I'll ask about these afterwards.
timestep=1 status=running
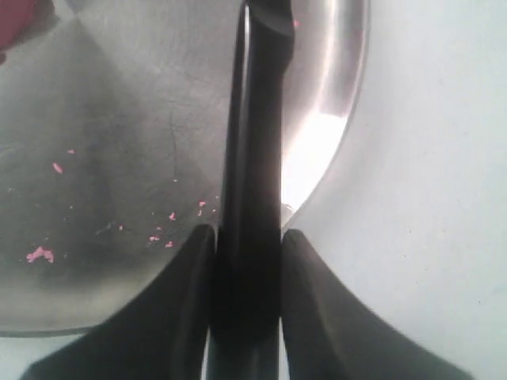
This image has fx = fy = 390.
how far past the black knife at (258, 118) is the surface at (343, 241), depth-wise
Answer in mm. Roughly 107 mm.
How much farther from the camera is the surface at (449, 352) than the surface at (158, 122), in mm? Roughly 73 mm.
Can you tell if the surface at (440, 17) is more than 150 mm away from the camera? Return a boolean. True
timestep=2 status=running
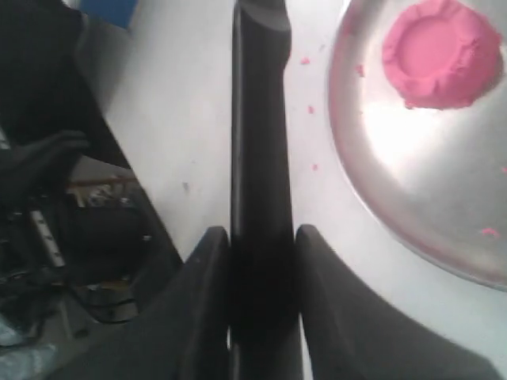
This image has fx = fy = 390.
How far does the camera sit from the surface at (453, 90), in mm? Roughly 266 mm.
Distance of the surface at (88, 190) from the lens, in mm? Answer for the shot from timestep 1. Roughly 176 mm.
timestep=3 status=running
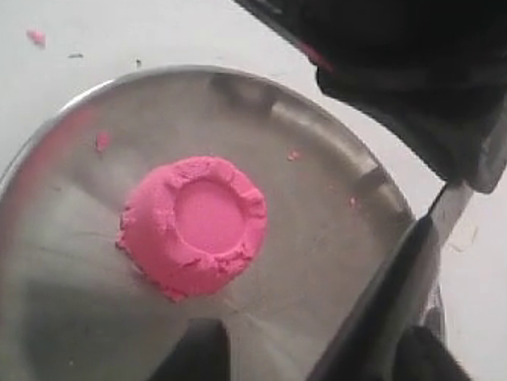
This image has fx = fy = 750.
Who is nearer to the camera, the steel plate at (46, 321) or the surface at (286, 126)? The steel plate at (46, 321).
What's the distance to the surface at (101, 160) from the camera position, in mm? Roughly 394 mm.
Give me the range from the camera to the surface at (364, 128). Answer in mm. Roughly 498 mm.
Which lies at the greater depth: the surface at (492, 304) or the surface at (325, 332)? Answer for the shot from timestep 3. The surface at (492, 304).
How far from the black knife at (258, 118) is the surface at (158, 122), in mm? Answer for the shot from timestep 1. Roughly 76 mm.
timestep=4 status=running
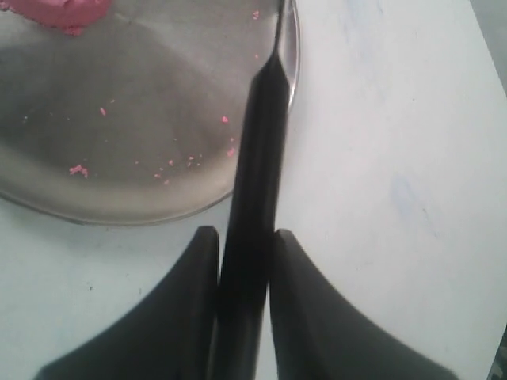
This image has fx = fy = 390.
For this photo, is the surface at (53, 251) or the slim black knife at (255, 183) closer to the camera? The slim black knife at (255, 183).
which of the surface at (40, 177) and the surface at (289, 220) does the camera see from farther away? The surface at (289, 220).
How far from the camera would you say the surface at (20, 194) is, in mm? Roughly 219 mm.
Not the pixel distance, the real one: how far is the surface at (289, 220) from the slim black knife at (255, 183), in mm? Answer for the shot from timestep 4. Roughly 223 mm.
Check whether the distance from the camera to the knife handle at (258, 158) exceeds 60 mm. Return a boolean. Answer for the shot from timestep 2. True
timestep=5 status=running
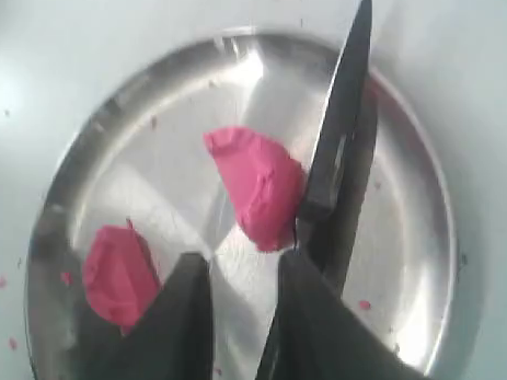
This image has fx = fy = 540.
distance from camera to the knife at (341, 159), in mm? Roughly 289 mm.
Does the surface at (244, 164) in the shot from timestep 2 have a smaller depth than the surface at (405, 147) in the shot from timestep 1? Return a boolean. True
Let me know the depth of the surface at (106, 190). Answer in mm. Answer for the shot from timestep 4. Roughly 248 mm.
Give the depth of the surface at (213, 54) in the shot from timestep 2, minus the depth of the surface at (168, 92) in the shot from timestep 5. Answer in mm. 147 mm.
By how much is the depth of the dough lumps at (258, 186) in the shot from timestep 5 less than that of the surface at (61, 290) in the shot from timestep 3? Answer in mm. 73 mm.
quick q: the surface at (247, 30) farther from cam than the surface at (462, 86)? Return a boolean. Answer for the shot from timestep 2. False
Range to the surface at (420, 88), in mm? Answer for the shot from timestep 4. Roughly 458 mm.
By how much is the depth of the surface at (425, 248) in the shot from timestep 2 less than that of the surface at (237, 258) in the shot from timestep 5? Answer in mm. 41 mm.
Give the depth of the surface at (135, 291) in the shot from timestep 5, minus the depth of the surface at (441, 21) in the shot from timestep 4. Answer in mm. -186 mm.
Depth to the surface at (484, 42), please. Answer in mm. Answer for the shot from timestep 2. Roughly 256 mm.
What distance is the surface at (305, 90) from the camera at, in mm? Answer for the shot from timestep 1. Roughly 210 mm.
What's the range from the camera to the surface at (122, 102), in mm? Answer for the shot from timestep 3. Roughly 418 mm.
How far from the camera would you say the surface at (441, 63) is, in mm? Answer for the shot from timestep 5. Roughly 293 mm.
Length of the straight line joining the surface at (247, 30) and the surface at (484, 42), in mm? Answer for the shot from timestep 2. Roughly 200 mm.
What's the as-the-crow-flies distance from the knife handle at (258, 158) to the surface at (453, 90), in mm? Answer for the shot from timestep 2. Roughly 205 mm.
